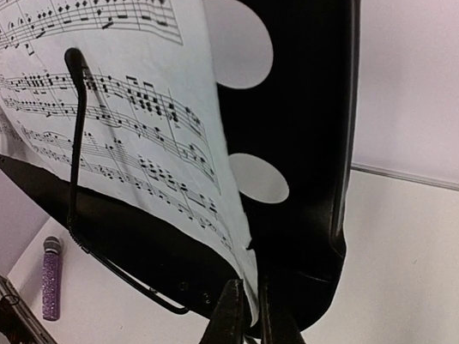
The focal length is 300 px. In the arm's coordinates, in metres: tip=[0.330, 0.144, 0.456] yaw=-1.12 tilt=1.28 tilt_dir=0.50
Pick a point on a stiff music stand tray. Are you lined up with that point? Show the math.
Stiff music stand tray: pixel (315, 38)
Spot straight below the gripper: (251, 291)
Gap right in the picture ≈ 0.028 m
Gap up in the picture ≈ 0.018 m
Picture right, in the arm's axes = (cos(yaw), sin(yaw)) = (cos(-1.12), sin(-1.12)) = (0.436, -0.900)
Picture up, in the arm's axes = (-sin(yaw), cos(yaw)) = (0.900, 0.436)
Move = gap right · picture right + gap up · picture up = 0.028 · (0.436, -0.900) + 0.018 · (0.900, 0.436) = (0.028, -0.017) m
New position = tip + move = (0.330, 0.144) + (0.028, -0.017) = (0.358, 0.127) m
Distance to move = √(0.028² + (-0.017)²) = 0.033 m
Lined up (within 0.02 m)? 0.033 ≥ 0.02, so no
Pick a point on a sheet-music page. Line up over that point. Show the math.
Sheet-music page: pixel (113, 63)
Spot straight below the gripper: (251, 291)
Gap right in the picture ≈ -0.027 m
Gap up in the picture ≈ 0.041 m
Picture right, in the arm's axes = (cos(yaw), sin(yaw)) = (cos(-1.12), sin(-1.12)) = (0.436, -0.900)
Picture up, in the arm's axes = (-sin(yaw), cos(yaw)) = (0.900, 0.436)
Move = gap right · picture right + gap up · picture up = -0.027 · (0.436, -0.900) + 0.041 · (0.900, 0.436) = (0.025, 0.042) m
New position = tip + move = (0.330, 0.144) + (0.025, 0.042) = (0.355, 0.186) m
Distance to move = √(0.025² + 0.042²) = 0.049 m
Lined up before moving (within 0.02 m)? 0.049 ≥ 0.02, so no
